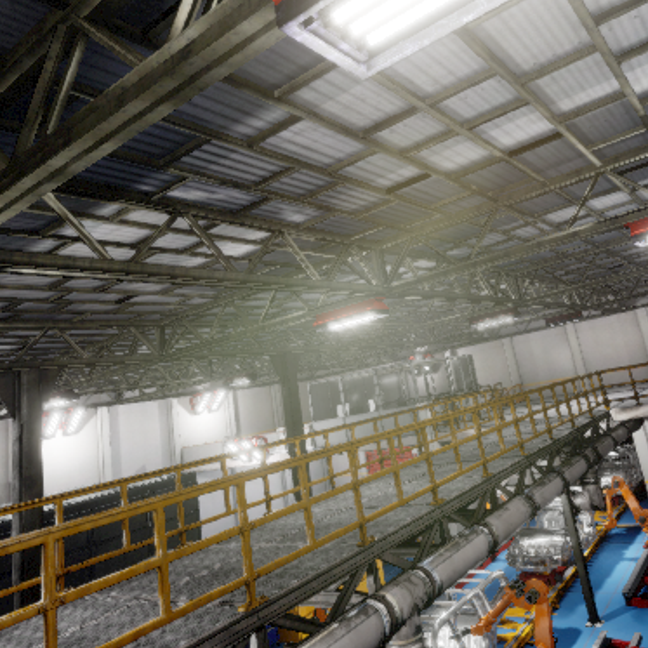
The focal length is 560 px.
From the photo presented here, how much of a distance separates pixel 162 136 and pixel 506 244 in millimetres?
9819

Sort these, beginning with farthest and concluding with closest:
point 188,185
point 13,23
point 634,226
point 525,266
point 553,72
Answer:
point 525,266 → point 634,226 → point 188,185 → point 553,72 → point 13,23

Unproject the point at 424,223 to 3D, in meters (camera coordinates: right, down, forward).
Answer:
(2.03, -2.04, 10.70)

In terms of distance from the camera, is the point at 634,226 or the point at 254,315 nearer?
the point at 634,226

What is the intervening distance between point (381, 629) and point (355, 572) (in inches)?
32.5

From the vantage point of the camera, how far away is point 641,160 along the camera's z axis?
8748 millimetres

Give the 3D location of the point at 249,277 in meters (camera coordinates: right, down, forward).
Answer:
(-1.09, -0.77, 8.67)

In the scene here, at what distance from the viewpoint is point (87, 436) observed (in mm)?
30421

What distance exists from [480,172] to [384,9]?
6.62 meters

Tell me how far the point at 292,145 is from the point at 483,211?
15.3 feet

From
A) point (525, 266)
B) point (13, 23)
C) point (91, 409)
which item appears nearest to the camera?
point (13, 23)

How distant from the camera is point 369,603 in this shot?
721 cm

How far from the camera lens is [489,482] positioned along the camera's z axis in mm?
10930

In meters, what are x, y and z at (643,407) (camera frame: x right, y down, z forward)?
(10.71, 2.74, 17.82)

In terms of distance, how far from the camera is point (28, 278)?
35.2 feet

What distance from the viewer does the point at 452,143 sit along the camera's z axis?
23.4 feet

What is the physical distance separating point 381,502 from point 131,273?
6200 mm

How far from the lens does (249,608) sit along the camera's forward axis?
6359mm

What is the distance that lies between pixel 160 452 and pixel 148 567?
94.2 ft

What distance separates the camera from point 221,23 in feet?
9.39

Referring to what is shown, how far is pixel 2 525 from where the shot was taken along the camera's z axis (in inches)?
710

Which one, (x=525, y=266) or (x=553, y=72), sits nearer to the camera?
(x=553, y=72)
